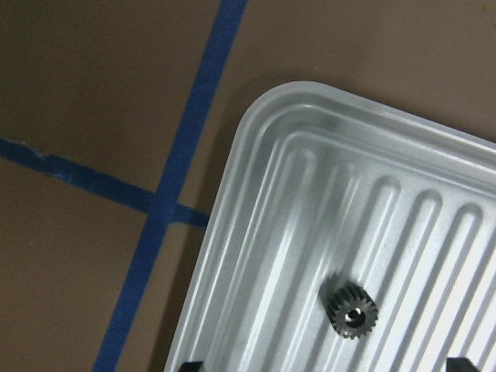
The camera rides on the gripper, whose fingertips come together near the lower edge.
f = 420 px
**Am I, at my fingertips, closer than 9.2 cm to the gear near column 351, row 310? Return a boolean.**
true

